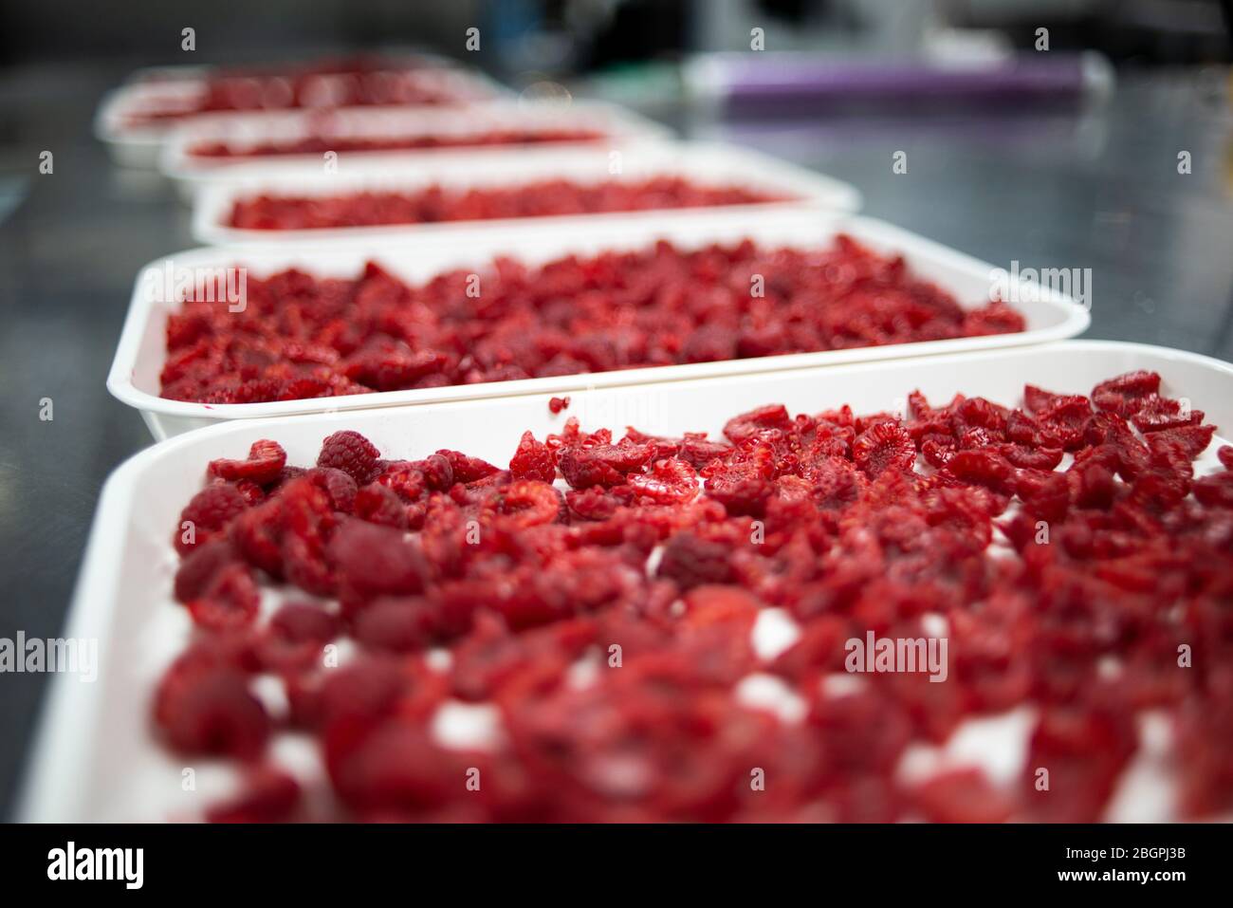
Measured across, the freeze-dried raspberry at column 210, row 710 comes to 2.1 cm.
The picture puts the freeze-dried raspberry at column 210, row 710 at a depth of 31.5 cm.
